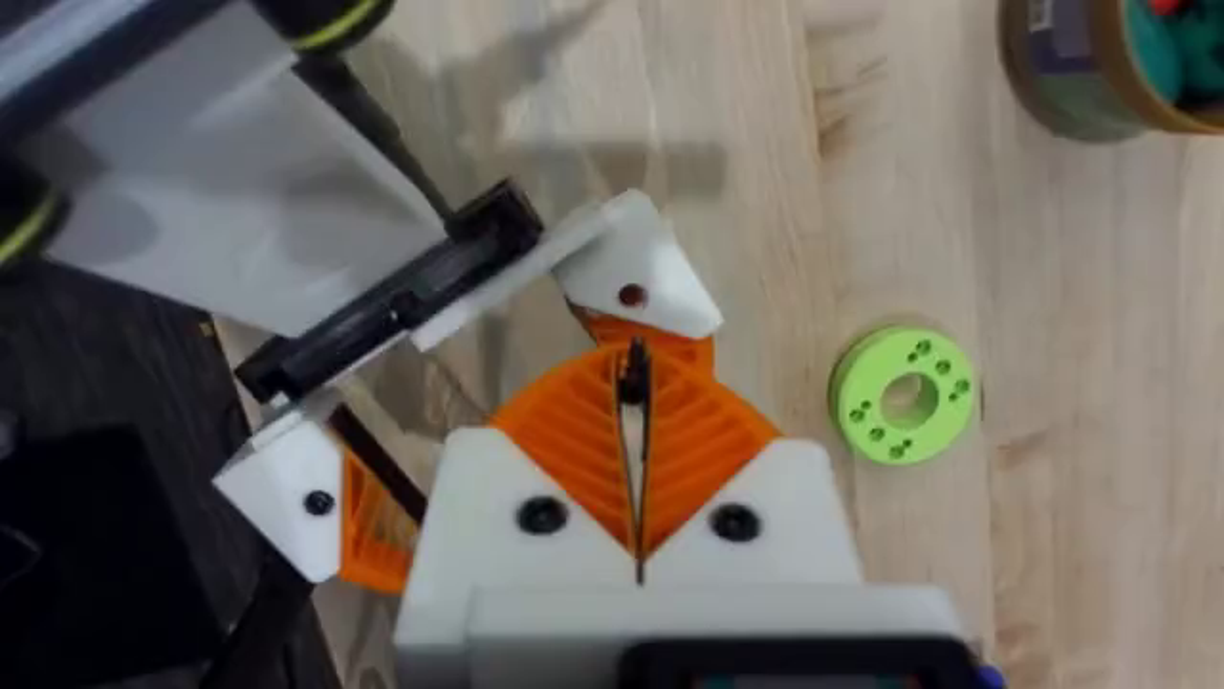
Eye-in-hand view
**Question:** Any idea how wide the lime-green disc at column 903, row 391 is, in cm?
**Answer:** 9.2 centimeters

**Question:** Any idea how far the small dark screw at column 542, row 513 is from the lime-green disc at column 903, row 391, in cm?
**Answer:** 36.4 centimeters

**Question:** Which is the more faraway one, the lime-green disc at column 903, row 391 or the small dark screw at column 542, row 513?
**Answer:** the lime-green disc

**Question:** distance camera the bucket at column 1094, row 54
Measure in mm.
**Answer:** 335 millimeters

